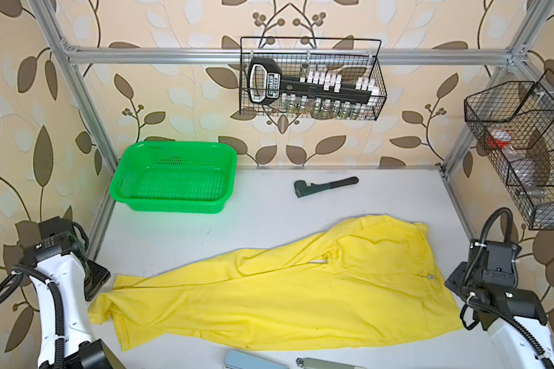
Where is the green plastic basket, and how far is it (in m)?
(156, 177), 1.205 m
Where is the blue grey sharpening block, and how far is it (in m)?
(238, 361), 0.787 m
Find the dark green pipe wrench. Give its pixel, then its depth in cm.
(301, 188), 115.6 cm
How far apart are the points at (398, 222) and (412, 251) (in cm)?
9.2
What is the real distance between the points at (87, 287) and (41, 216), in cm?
31.9
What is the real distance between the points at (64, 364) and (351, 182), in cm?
97.8
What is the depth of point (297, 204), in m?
1.14
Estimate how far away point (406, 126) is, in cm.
112.7
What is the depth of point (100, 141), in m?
1.14
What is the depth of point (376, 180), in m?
1.20
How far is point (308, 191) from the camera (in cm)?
114.9
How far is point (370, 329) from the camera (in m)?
0.87
